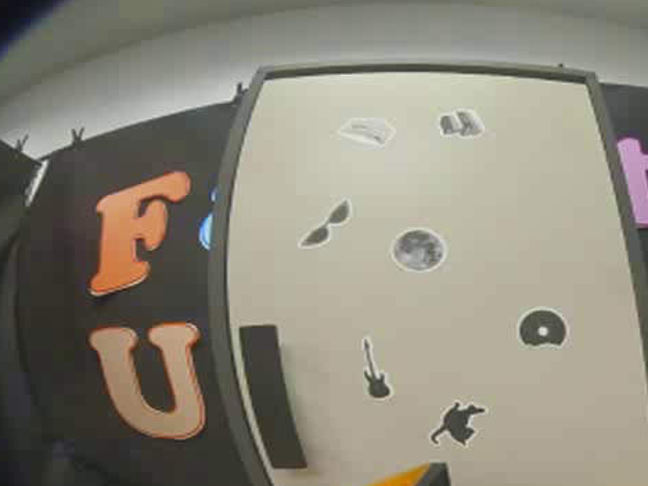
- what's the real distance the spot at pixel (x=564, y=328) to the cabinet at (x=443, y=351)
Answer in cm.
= 11.0
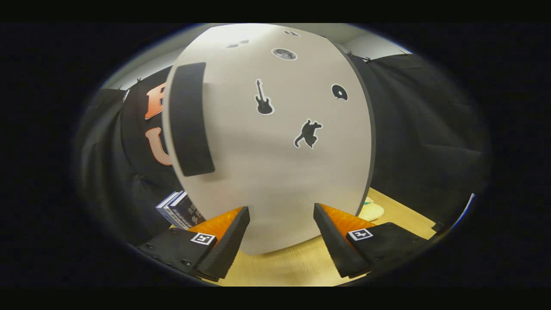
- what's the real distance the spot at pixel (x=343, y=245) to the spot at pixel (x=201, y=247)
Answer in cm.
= 9.6
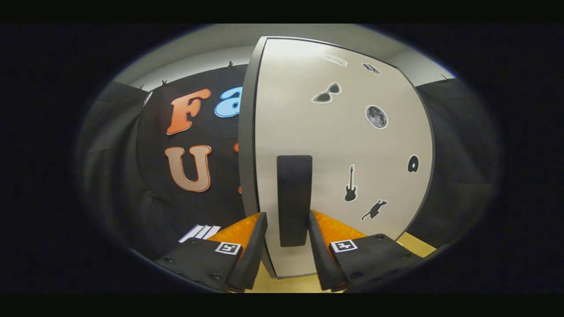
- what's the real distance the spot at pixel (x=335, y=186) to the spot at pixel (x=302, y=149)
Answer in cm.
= 6.5
